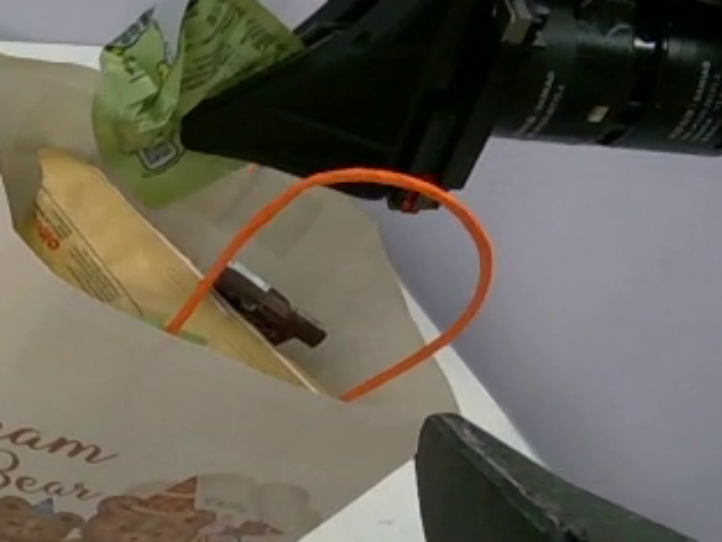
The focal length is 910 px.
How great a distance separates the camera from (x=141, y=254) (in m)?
0.400

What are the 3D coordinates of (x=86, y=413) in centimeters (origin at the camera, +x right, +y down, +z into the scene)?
(-10.5, 5.5, 33.6)

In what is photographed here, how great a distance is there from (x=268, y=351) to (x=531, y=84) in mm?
166

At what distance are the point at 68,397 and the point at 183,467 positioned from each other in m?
0.066

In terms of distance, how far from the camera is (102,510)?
39.2 cm

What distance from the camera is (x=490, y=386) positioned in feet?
3.212

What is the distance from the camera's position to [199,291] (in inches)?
15.45

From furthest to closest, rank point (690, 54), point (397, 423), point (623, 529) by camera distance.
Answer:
point (397, 423) → point (690, 54) → point (623, 529)

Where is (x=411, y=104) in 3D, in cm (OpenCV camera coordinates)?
(1.7, -5.8, 32.9)

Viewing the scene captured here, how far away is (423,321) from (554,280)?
13.2cm

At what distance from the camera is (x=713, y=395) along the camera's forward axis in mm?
859

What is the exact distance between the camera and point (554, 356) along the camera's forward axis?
3.074 feet

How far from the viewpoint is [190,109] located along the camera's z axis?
0.331 meters

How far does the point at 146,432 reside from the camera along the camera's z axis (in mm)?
349

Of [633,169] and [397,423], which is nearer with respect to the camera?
[397,423]

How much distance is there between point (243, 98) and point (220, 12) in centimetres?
3.4

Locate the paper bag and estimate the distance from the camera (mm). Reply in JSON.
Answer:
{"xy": [79, 460], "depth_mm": 358}

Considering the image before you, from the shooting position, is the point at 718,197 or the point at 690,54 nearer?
the point at 690,54
